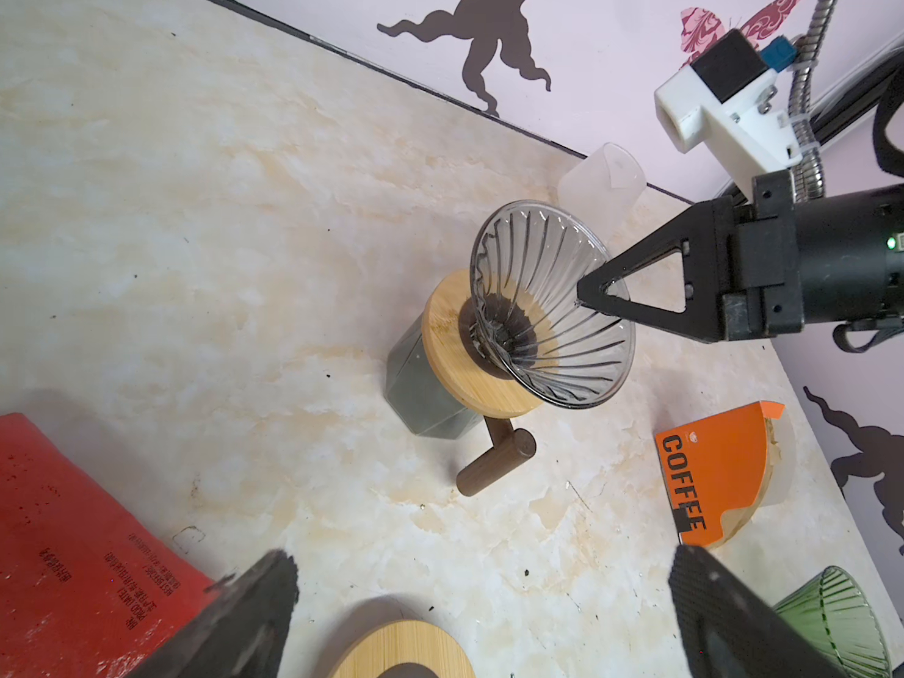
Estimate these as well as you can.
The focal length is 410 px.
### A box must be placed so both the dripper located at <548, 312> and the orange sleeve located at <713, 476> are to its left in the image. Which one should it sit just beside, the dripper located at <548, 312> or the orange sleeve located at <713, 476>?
The orange sleeve.

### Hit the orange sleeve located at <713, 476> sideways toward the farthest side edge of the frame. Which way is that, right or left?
Left.

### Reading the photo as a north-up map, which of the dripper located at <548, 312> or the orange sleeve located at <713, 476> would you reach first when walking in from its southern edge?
The orange sleeve.

